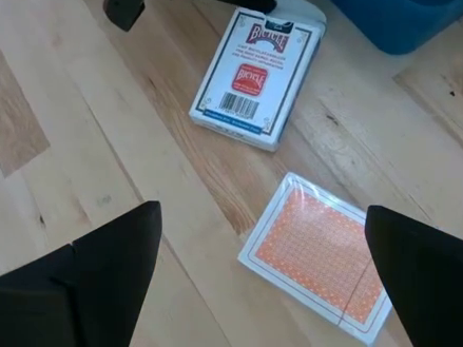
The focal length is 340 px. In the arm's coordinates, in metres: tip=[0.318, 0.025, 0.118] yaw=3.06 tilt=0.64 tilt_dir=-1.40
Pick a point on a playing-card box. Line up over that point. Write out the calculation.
Playing-card box: at (306, 250)
Going straight down, the gripper lands at: (280, 233)
Gap right in the picture ≈ 0.015 m
Gap up in the picture ≈ -0.010 m
Picture right, in the arm's axes = (cos(yaw), sin(yaw)) = (cos(3.06), sin(3.06)) = (-0.997, 0.082)
Picture up, in the arm's axes = (-sin(yaw), cos(yaw)) = (-0.082, -0.997)
Move = gap right × picture right + gap up × picture up = 0.015 × (-0.997, 0.082) + (-0.010) × (-0.082, -0.997) = (-0.014, 0.011) m
Target = tip + move = (0.318, 0.025) + (-0.014, 0.011) = (0.304, 0.036) m
Distance to move = √((-0.014)² + 0.011²) = 0.018 m
Lined up already (within 0.02 m)? 0.018 < 0.02, so yes
